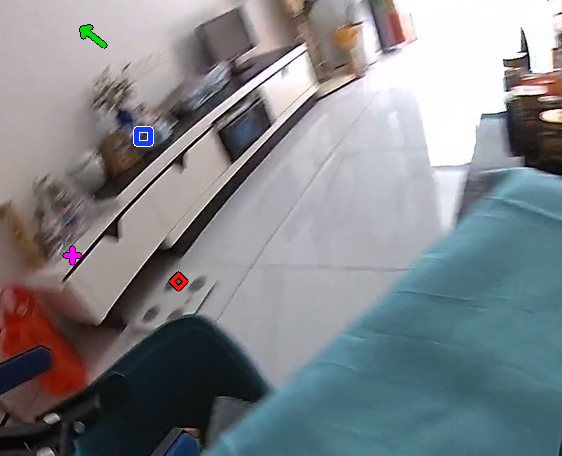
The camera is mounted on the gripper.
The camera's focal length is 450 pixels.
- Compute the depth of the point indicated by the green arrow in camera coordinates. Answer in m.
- The z-distance from the camera to the point indicated by the green arrow is 1.9 m.
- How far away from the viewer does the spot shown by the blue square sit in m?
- The picture puts the spot shown by the blue square at a depth of 1.9 m.
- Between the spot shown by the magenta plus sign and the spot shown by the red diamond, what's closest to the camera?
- Between the spot shown by the red diamond and the spot shown by the magenta plus sign, the nearer to the camera turns out to be the spot shown by the magenta plus sign.
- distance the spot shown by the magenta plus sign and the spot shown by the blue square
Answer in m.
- The segment joining the spot shown by the magenta plus sign and the spot shown by the blue square has a length of 0.7 m.
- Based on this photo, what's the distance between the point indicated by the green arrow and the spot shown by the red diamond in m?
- The 3D distance between the point indicated by the green arrow and the spot shown by the red diamond comes to 1.3 m.
